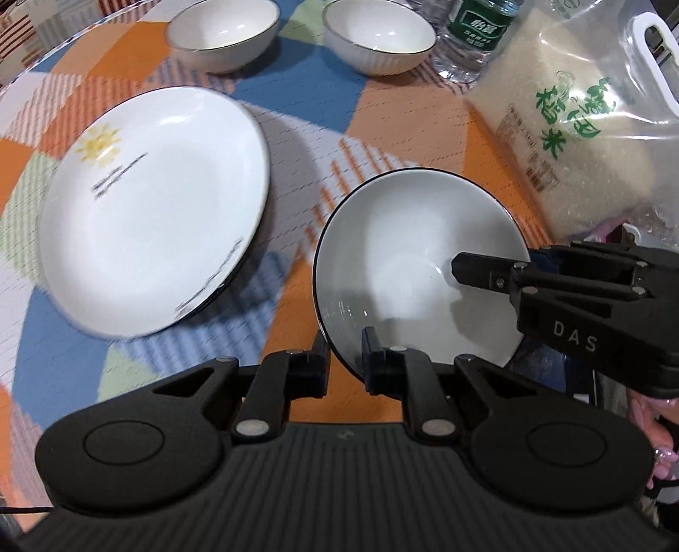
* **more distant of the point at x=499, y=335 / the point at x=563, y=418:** the point at x=499, y=335
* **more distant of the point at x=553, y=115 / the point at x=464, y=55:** the point at x=464, y=55
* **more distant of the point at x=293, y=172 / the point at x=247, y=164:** the point at x=293, y=172
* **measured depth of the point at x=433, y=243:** 18cm
